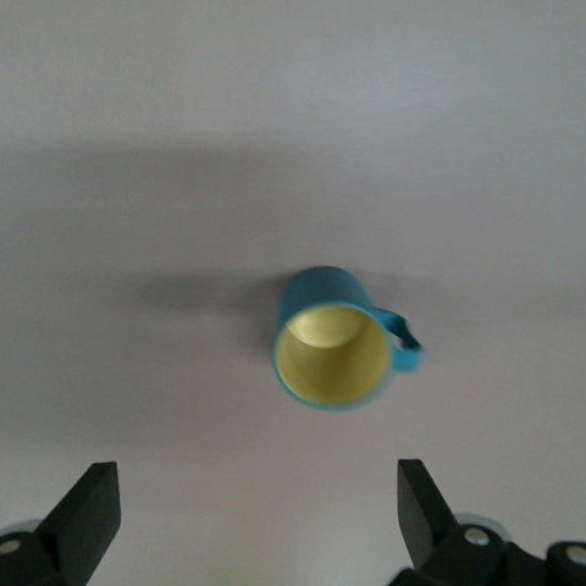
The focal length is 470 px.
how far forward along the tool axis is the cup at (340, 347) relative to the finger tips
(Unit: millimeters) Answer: 235 millimeters
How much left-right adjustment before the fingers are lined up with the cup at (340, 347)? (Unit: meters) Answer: right 0.055 meters
